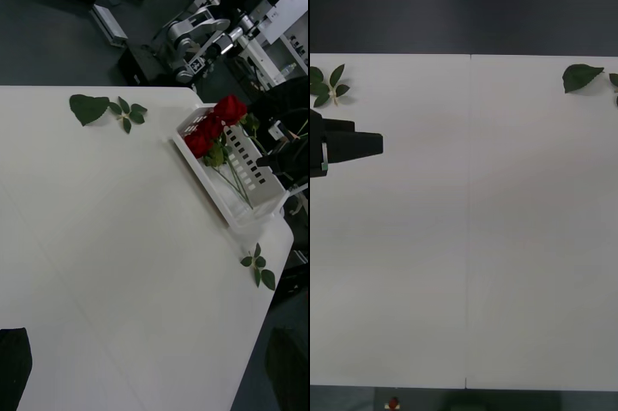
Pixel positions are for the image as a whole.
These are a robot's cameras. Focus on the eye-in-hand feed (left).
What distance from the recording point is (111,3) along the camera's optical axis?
288.2 centimetres

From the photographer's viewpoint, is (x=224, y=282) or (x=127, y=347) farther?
(x=224, y=282)

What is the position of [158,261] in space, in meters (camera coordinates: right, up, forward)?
(0.008, -0.111, 0.531)

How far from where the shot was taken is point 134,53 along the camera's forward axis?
2.241 meters

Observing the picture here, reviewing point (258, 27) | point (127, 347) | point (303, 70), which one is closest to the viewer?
point (127, 347)

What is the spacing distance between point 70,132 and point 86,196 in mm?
152

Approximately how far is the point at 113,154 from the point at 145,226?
0.585 ft

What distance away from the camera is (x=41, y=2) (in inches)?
81.27

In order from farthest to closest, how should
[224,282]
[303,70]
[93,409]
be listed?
[303,70] → [224,282] → [93,409]

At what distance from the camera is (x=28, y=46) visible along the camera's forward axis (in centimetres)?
175.5

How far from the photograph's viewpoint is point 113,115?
26.11 inches

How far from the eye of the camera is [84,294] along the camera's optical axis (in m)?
0.405

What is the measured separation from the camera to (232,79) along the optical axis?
464.6 cm

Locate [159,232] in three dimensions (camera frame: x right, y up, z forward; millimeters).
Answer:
(10, -57, 571)

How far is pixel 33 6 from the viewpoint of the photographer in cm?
199.3

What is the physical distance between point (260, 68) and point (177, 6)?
2.785 m

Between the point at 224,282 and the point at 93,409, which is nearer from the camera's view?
the point at 93,409

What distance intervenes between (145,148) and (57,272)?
40.4cm

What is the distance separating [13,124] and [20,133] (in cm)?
2.1

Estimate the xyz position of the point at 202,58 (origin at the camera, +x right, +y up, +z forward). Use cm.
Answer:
(35.5, 107.3, 192.4)

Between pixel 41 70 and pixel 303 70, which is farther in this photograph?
pixel 303 70

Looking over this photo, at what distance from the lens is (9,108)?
47.5 centimetres

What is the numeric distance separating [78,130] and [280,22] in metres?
2.903
